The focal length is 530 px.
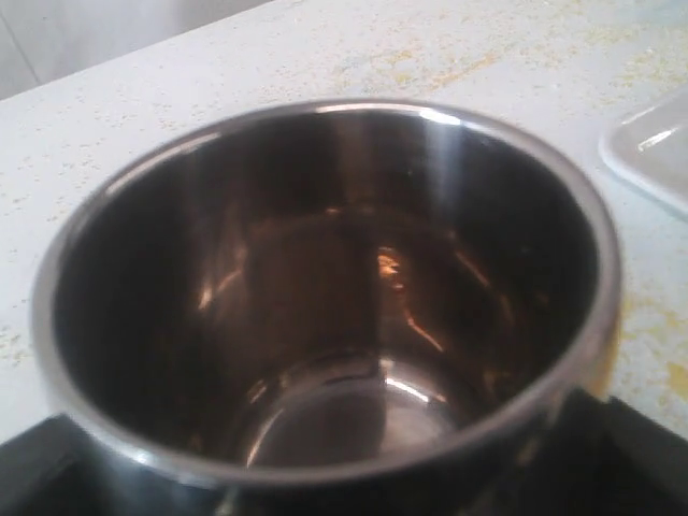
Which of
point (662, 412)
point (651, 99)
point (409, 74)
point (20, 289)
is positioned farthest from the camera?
point (409, 74)

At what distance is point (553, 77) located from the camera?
34.5 cm

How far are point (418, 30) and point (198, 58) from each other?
18.0cm

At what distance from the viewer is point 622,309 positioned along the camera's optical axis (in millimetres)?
208

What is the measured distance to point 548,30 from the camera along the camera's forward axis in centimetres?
39.6

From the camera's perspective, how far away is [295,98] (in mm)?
368

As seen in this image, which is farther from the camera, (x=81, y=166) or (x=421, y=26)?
(x=421, y=26)

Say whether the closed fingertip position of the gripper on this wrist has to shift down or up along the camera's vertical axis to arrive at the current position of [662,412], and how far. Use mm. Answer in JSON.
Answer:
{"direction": "down", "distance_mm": 27}

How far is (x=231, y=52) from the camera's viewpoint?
0.44 m

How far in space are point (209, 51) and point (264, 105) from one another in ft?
0.39

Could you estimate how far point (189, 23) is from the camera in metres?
0.52

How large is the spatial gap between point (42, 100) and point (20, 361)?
10.21 inches

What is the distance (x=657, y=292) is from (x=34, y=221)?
1.037ft

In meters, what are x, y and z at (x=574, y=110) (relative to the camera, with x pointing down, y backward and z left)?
(-0.073, -0.314, -0.137)

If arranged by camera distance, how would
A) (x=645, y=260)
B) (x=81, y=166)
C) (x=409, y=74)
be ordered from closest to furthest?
(x=645, y=260), (x=81, y=166), (x=409, y=74)

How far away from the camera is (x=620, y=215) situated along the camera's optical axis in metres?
0.25

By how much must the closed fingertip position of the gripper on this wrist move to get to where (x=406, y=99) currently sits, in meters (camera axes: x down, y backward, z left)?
(-0.121, -0.231, -0.041)

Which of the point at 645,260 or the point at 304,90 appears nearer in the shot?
the point at 645,260

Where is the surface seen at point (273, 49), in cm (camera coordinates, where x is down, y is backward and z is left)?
(-14.9, -43.0, 5.6)

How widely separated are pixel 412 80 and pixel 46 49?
1.090 ft

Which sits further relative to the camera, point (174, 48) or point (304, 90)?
point (174, 48)

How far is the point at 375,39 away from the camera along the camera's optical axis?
421 millimetres

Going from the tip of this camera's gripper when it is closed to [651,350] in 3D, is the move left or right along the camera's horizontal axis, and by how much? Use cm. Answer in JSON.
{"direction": "right", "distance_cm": 11.0}

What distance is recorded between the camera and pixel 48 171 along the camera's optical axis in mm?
342

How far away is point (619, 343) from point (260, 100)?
0.27 m

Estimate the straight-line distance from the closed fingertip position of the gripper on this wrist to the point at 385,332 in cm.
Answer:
3.2

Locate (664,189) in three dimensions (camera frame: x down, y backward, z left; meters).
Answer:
(-0.020, -0.240, -0.145)
